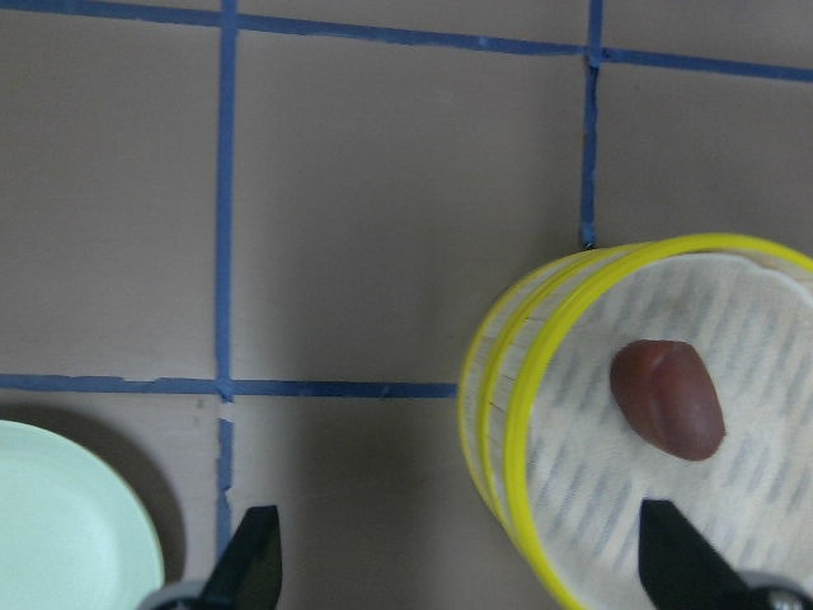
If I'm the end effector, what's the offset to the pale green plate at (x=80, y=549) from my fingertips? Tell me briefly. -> Should be 22.3 centimeters left, 12.0 centimeters down and 19.9 centimeters forward.
